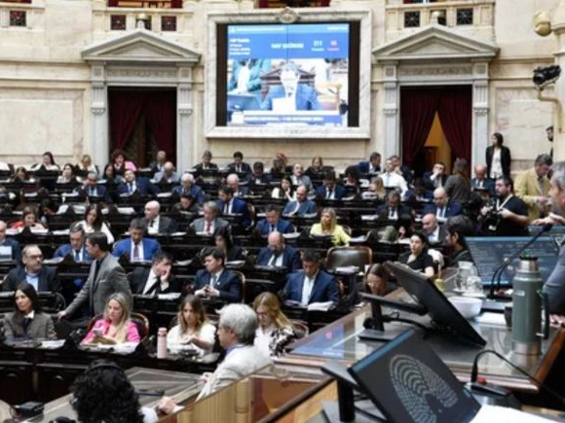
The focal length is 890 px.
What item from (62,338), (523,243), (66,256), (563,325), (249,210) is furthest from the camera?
(249,210)

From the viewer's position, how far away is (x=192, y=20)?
65.0ft

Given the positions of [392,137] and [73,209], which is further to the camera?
[392,137]

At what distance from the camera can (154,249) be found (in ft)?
36.4

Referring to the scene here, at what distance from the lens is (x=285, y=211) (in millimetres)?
14111

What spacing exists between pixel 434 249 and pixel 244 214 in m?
4.02

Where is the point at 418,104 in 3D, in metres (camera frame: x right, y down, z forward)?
(2.90, -2.29, 19.04)

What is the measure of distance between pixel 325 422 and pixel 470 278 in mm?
2061

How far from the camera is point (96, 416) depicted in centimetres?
366

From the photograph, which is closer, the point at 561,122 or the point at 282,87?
the point at 561,122

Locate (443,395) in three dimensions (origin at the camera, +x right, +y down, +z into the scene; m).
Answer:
(0.41, 0.47, 2.29)

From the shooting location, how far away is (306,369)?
280 centimetres

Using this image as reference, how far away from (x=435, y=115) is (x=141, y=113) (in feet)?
21.7

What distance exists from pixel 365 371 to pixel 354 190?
537 inches

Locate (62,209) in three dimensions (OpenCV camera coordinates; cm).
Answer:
(-343, -3, 1402)

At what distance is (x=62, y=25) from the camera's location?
1975cm

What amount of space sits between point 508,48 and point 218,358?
518 inches

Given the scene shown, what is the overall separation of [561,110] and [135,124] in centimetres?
1003

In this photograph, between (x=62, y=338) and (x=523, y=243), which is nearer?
(x=523, y=243)

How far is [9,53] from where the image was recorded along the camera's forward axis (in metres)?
19.6

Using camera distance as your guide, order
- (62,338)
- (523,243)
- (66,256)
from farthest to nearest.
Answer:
1. (66,256)
2. (62,338)
3. (523,243)

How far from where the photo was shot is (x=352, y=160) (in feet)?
62.4

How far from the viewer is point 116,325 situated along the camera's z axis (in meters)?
7.47
